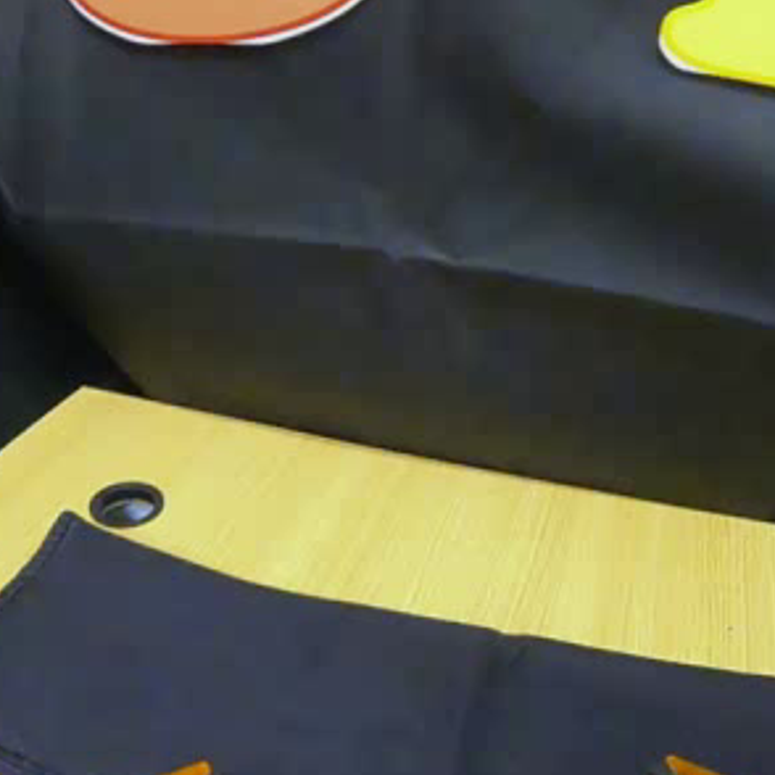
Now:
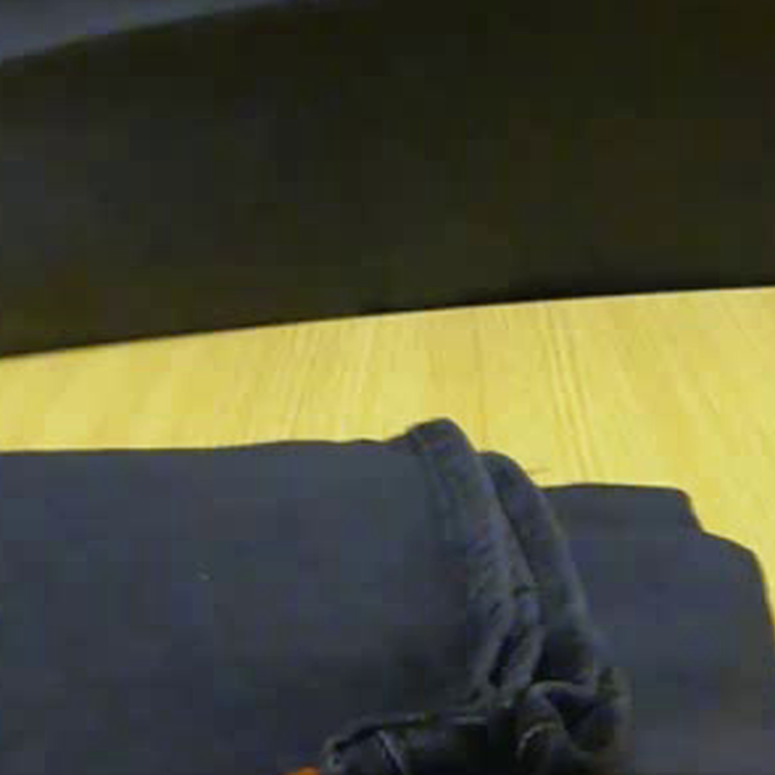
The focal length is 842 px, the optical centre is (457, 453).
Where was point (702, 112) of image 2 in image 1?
out of view
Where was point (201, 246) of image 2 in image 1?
[693, 451]
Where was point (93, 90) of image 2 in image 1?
[684, 333]
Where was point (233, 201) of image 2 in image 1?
[731, 431]
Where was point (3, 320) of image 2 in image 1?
[518, 449]
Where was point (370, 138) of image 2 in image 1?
out of view
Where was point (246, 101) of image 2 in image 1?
out of view
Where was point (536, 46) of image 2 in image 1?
out of view
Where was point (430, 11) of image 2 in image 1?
out of view
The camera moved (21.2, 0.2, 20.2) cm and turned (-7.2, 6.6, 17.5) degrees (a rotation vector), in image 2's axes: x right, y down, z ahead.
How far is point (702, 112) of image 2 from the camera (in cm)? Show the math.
Same point in image 1: out of view, so can't triangulate
Depth ≈ 35.1 cm
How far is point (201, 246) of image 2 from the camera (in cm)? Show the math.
Same point in image 1: (693, 451)
Lens distortion: too large to triangulate
Depth ≈ 40.2 cm
